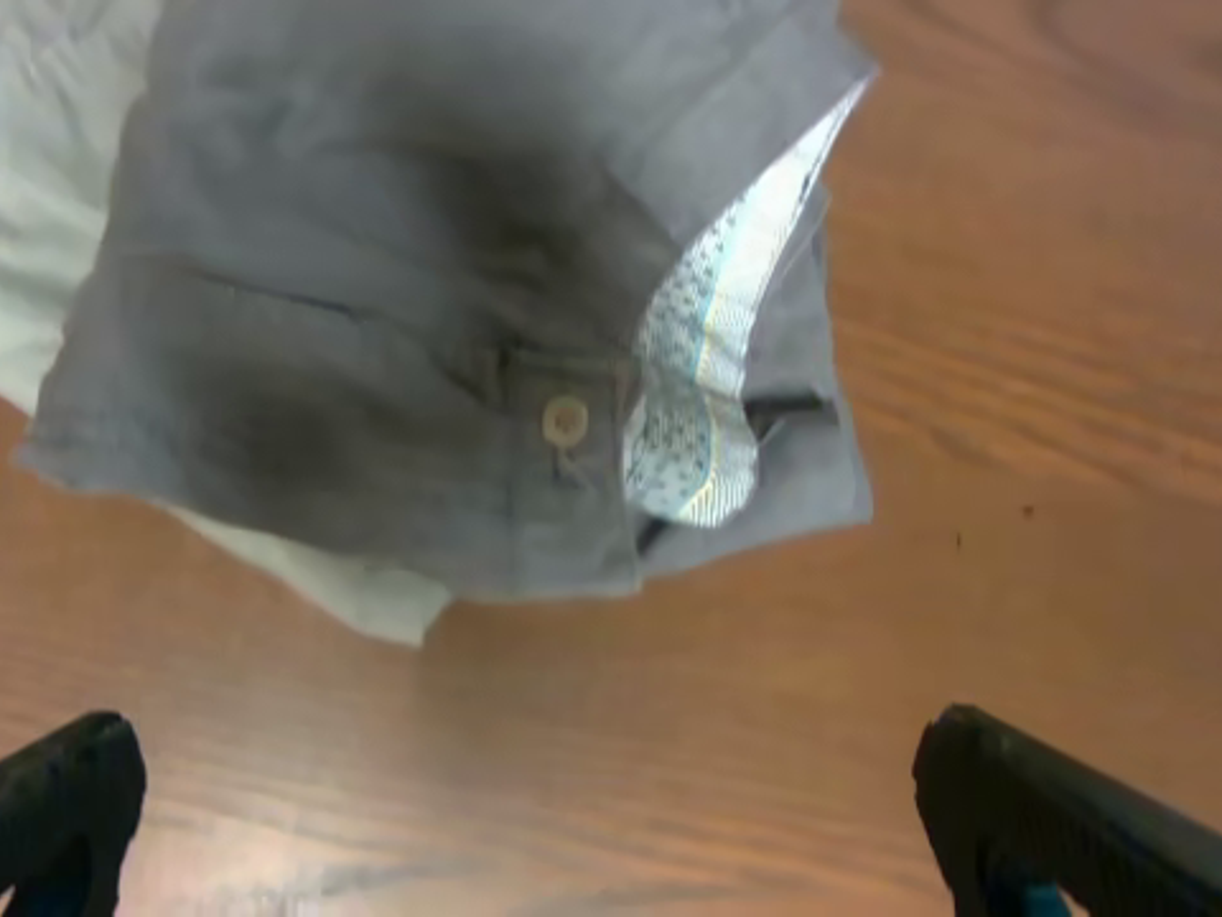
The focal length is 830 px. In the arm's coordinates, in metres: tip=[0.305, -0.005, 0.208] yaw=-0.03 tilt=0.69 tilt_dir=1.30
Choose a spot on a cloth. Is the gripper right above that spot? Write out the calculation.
Cloth: pixel (428, 177)
Spot straight below the gripper: (411, 673)
Offset right in the image ≈ -0.007 m (measured parallel to the ground, though from here the point appears right of the landing spot)
Offset up in the image ≈ 0.153 m
Image right, in the arm's axes = (cos(yaw), sin(yaw)) = (cos(-0.03), sin(-0.03)) = (1.000, -0.030)
Image up, in the arm's axes = (-sin(yaw), cos(yaw)) = (0.030, 1.000)
Move = offset right × image right + offset up × image up = -0.007 × (1.000, -0.030) + 0.153 × (0.030, 1.000) = (-0.002, 0.153) m
New position = tip + move = (0.305, -0.005) + (-0.002, 0.153) = (0.303, 0.148) m
Length of the move = √((-0.002)² + 0.153²) = 0.153 m
Lined up (within 0.02 m)? 0.153 ≥ 0.02, so no
